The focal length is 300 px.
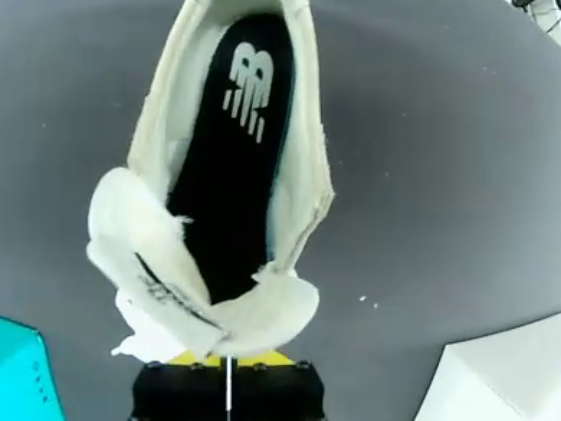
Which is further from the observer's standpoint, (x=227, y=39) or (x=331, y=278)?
(x=331, y=278)

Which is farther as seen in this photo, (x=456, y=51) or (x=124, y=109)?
(x=456, y=51)

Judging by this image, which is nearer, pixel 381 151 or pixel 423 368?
pixel 381 151

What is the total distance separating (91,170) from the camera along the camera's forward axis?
0.196 meters

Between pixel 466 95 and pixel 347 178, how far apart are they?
0.508ft

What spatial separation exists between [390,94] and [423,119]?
0.120ft

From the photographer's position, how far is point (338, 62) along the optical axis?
213mm

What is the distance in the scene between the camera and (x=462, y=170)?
0.784 feet

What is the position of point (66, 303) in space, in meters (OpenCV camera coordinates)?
(-0.180, 0.080, 0.203)

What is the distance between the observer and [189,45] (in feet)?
0.434

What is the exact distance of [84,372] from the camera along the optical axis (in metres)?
0.211

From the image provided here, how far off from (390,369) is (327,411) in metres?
0.074

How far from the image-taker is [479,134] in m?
0.239

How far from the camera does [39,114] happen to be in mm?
183

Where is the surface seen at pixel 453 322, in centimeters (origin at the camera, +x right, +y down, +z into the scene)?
(18.1, 10.9, 25.7)

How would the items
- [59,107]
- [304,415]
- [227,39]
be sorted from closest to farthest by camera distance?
1. [304,415]
2. [227,39]
3. [59,107]

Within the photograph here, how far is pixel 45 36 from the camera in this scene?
0.572 ft

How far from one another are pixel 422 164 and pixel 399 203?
0.039 metres

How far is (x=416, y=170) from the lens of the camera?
232 mm

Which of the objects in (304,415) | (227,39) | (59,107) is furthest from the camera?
(59,107)

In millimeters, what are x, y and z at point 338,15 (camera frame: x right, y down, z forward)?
(54, -159, 209)

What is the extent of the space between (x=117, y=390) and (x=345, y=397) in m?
0.220

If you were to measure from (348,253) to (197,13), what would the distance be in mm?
192
